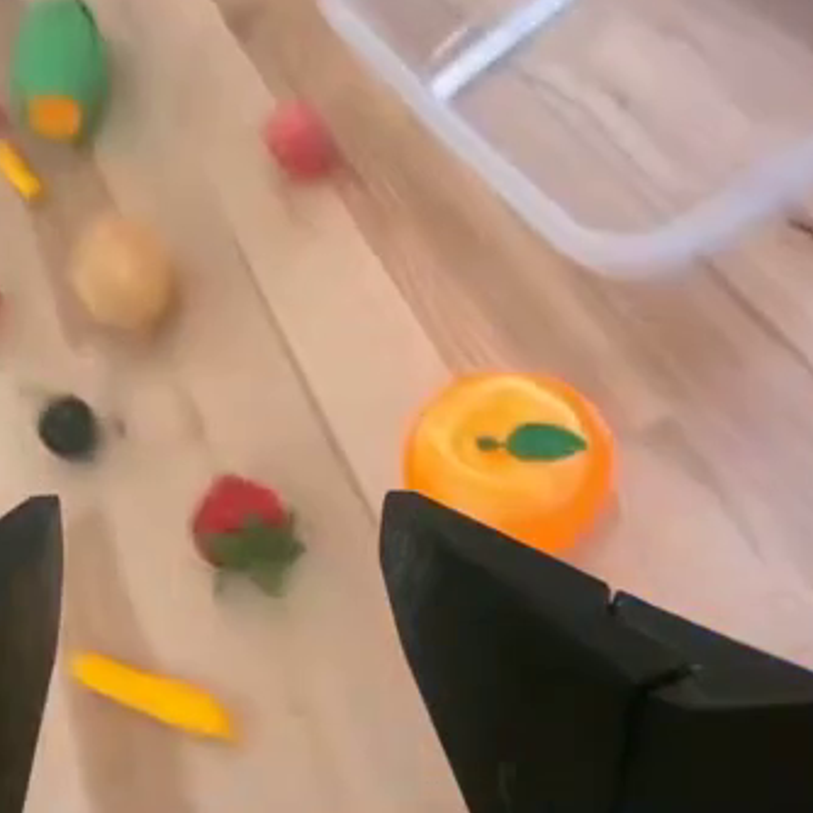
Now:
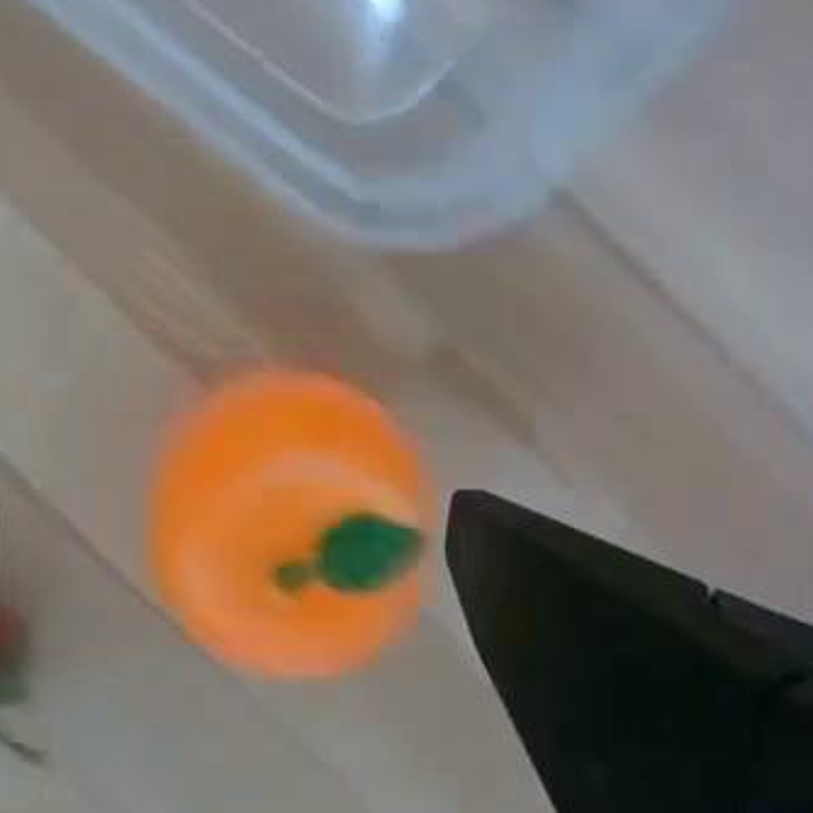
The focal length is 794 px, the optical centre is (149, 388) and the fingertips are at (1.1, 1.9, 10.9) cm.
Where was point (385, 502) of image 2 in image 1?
[569, 424]
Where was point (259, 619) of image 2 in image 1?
[459, 460]
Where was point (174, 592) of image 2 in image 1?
[410, 446]
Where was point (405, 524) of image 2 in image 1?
[575, 434]
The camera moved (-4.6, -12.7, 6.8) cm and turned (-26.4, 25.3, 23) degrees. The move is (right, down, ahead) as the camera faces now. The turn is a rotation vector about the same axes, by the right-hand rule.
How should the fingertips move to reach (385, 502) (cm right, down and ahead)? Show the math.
Match in image 1: (569, 424)
Lens distortion: small
Without the rotation = (569, 424) rotated by (26.4, -25.3, -23) degrees = (119, -44)
Shift in y = -44 - 502 = -546 px
Pixels from centre = -44 - 388 = -432 px
Depth = (focal length * move down - pixels from centre * move ahead) / shift = (794 * (-12.7) - (-432) * 6.8) / (-546) = (-10083.8 - (-2937.6)) / (-546) = -7146.2 / (-546) = 13.1 cm
Right of the camera = (x - centre x) * depth / focal length = (385 - 149) * 13.1 / 794 = 3.9 cm
Down from the camera = (y - centre y) * depth / focal length = (502 - 388) * 13.1 / 794 = 1.9 cm
From the fingertips = (right, down, depth) - fingertips = (3.9, 1.9, 13.1) - (1.1, 1.9, 10.9) = (2.8, 0.0, 2.2) cm
Between the fingers? no
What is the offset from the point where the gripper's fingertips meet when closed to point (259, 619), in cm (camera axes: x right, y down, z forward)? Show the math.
Match in image 1: (459, 460)
Lens distortion: small
Without the rotation = (459, 460) rotated by (26.4, -25.3, -23) degrees = (34, 30)
Shift in y = 30 - 619 = -589 px
Pixels from centre = 30 - 388 = -358 px
Depth = (focal length * move down - pixels from centre * move ahead) / shift = (794 * (-12.7) - (-358) * 6.8) / (-589) = (-10083.8 - (-2434.4)) / (-589) = -7649.4 / (-589) = 13.0 cm
Right of the camera = (x - centre x) * depth / focal length = (259 - 149) * 13.0 / 794 = 1.8 cm
Down from the camera = (y - centre y) * depth / focal length = (619 - 388) * 13.0 / 794 = 3.8 cm
From the fingertips = (right, down, depth) - fingertips = (1.8, 3.8, 13.0) - (1.1, 1.9, 10.9) = (0.7, 1.9, 2.1) cm
Between the fingers? no
